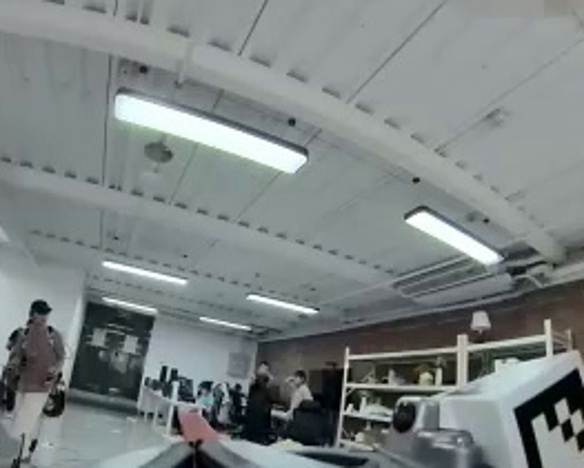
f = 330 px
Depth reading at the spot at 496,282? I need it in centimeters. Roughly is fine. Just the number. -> 388
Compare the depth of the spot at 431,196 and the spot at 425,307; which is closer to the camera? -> spot at 431,196
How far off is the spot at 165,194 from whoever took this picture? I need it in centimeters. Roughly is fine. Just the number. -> 320
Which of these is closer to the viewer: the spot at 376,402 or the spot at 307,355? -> spot at 376,402
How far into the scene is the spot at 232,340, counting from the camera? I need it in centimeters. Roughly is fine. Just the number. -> 515
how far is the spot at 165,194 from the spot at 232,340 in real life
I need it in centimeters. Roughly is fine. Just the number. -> 292
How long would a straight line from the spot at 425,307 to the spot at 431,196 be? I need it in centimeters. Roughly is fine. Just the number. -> 233
